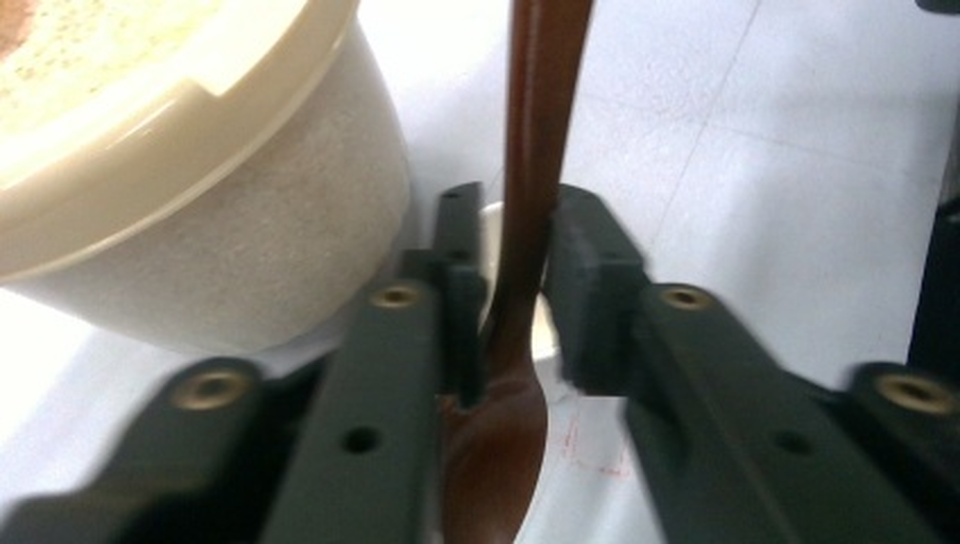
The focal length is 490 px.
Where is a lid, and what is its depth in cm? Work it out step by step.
Position in the image: (107, 164)
Edges: (133, 68), (208, 187)
Apparent span = sqrt((208 - 133)**2 + (187 - 68)**2) = 141 px
Physical span ~ 3.4 cm
Distance from the camera = focal length * physical span / apparent span = 490 * 3.4 / 141 = 11.8 cm
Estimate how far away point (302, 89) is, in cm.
13.9
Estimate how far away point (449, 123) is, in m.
0.305
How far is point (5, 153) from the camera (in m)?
0.118
